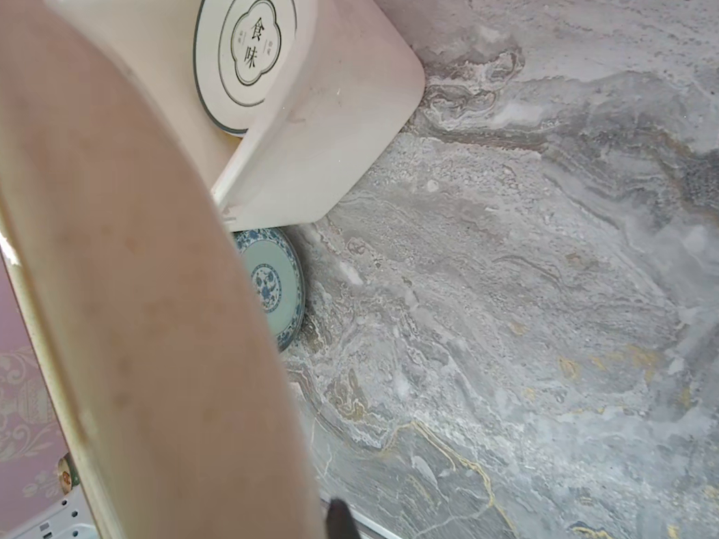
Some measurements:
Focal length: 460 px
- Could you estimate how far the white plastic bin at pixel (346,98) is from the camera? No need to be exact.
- 0.32 m
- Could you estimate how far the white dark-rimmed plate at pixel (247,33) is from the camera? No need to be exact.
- 0.46 m
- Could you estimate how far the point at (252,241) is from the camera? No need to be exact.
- 0.53 m
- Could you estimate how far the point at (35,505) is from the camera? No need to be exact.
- 0.71 m
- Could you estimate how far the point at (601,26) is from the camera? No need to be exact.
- 0.33 m
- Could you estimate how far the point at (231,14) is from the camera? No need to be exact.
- 0.47 m
